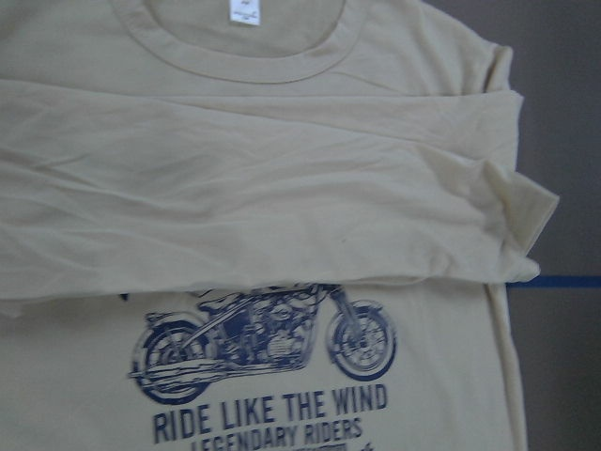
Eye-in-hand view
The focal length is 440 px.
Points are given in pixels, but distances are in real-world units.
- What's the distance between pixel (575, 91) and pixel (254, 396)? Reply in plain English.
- Approximately 14.5 inches.
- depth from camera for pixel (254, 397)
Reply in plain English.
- Somewhere near 11.1 inches.
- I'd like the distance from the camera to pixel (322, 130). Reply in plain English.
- Its depth is about 12.2 inches.
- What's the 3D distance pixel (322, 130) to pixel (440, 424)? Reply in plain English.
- Best guess: 9.0 inches.
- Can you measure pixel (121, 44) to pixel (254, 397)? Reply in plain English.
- It comes to 9.5 inches.
